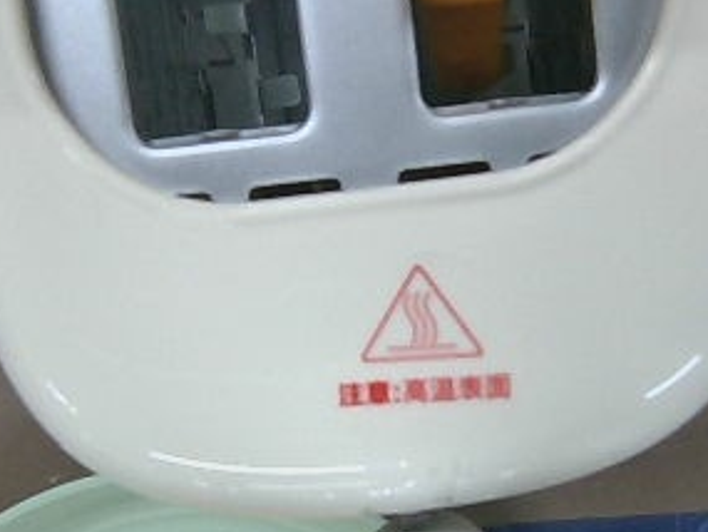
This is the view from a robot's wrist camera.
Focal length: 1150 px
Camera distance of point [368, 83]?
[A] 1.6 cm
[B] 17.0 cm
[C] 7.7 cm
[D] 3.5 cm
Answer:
B
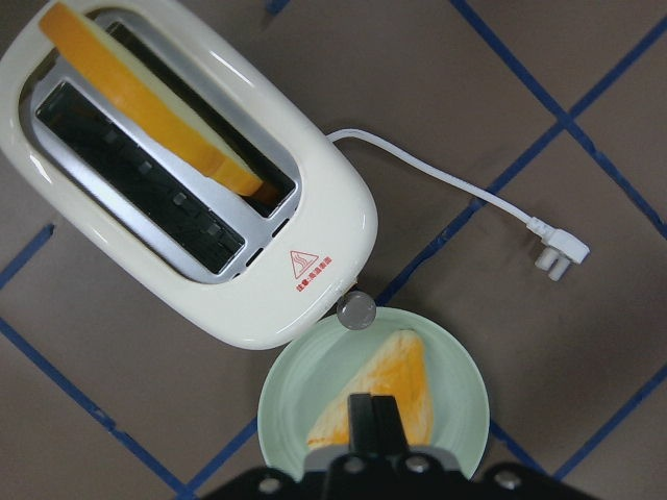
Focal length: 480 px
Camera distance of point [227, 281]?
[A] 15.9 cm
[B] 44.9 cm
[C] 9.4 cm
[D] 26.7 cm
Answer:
D
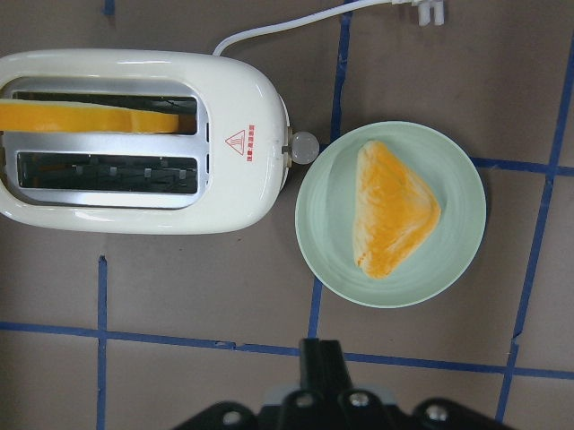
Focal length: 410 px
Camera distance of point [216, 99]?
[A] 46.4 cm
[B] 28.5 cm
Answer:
B
